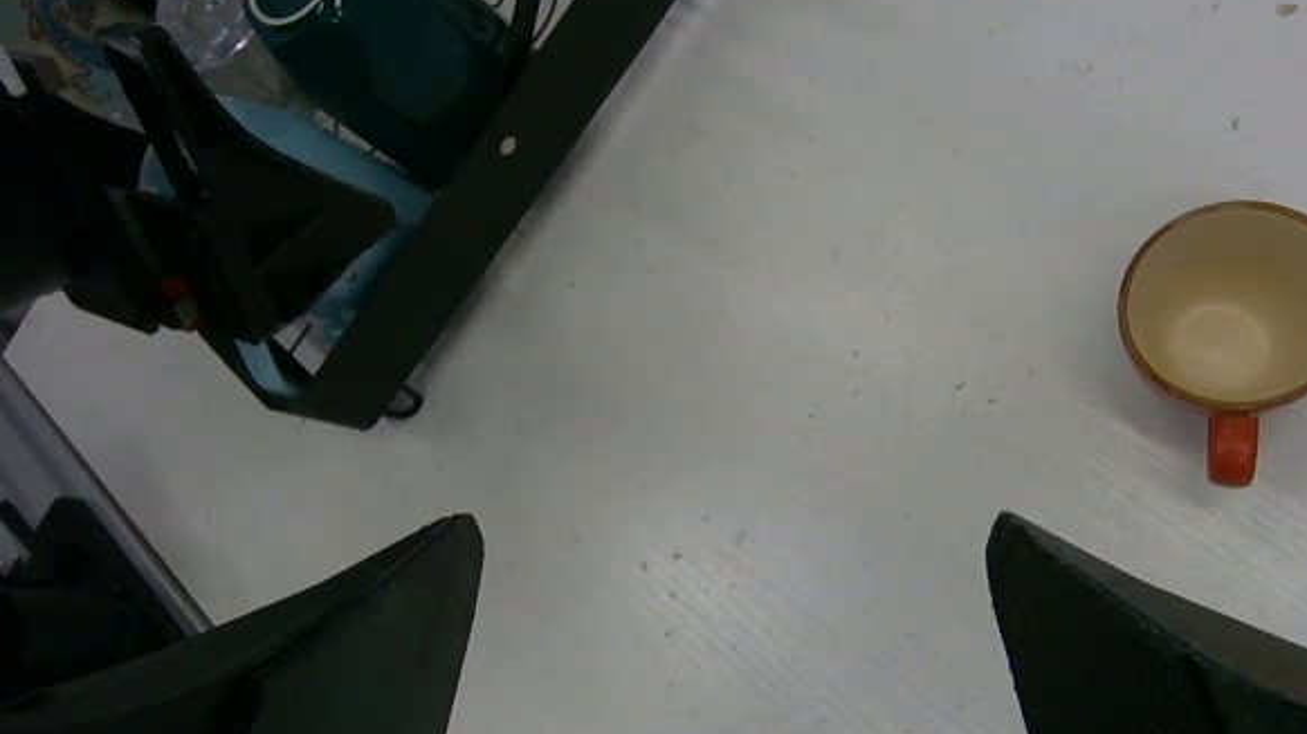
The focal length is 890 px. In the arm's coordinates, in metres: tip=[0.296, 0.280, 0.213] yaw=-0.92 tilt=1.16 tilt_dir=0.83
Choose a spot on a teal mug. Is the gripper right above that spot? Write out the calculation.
Teal mug: pixel (371, 23)
Going straight down, the gripper lands at: (937, 585)
Gap right in the image ≈ -0.170 m
Gap up in the image ≈ 0.196 m
Image right, in the arm's axes = (cos(yaw), sin(yaw)) = (cos(-0.92), sin(-0.92)) = (0.606, -0.796)
Image up, in the arm's axes = (-sin(yaw), cos(yaw)) = (0.796, 0.606)
Move = gap right × image right + gap up × image up = -0.170 × (0.606, -0.796) + 0.196 × (0.796, 0.606) = (0.053, 0.254) m
New position = tip + move = (0.296, 0.280) + (0.053, 0.254) = (0.349, 0.534) m
Distance to move = √(0.053² + 0.254²) = 0.259 m
Lined up (within 0.02 m)? 0.259 ≥ 0.02, so no
